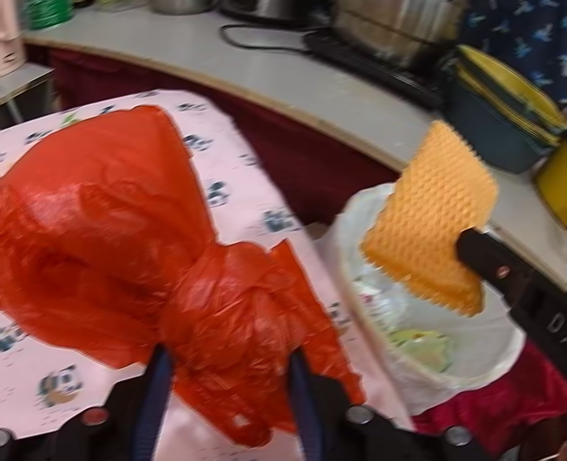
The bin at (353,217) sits 35.4 cm from the camera.
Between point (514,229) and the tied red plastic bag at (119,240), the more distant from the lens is point (514,229).
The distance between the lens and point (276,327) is 10.7 cm.
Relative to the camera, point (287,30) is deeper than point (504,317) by 36.0 cm.
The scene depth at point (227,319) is 10.2 cm.
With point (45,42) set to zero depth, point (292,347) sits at -45.0 cm.
